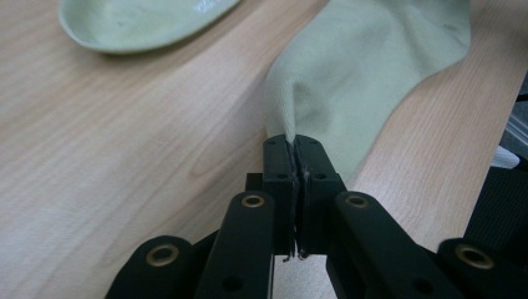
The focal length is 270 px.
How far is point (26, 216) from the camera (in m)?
0.110
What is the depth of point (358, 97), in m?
0.161
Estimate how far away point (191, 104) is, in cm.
14.5
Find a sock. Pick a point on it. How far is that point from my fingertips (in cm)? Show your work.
Where the fingertips would meet: pixel (287, 167), depth: about 11.4 cm
Sock: pixel (372, 45), depth: about 17.4 cm
Forward = object depth - fingertip depth = 17.4 - 11.4 = 6.0 cm
Right of the fingertips: about 6.1 cm
Down from the fingertips: about -7.5 cm
Straight-line distance = sqrt(forward^2 + right^2 + down^2) = sqrt(6.0^2 + 6.1^2 + (-7.5)^2) = 11.4 cm
